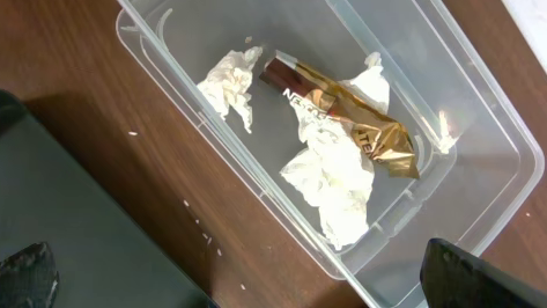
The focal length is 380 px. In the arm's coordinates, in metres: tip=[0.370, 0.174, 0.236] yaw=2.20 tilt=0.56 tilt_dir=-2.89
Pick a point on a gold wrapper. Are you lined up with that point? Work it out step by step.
Gold wrapper: pixel (378, 132)
Spot straight below the gripper: (179, 181)
Error right in the picture ≈ 0.168 m
Error up in the picture ≈ 0.044 m
Picture right, in the arm's axes = (cos(yaw), sin(yaw)) = (cos(2.20), sin(2.20)) = (-0.589, 0.808)
Picture up, in the arm's axes = (-sin(yaw), cos(yaw)) = (-0.808, -0.589)
Move = error right × picture right + error up × picture up = 0.168 × (-0.589, 0.808) + 0.044 × (-0.808, -0.589) = (-0.135, 0.110) m
Target = tip + move = (0.370, 0.174) + (-0.135, 0.110) = (0.235, 0.284) m
Length of the move = √((-0.135)² + 0.110²) = 0.174 m
Lined up (within 0.02 m)? 0.174 ≥ 0.02, so no
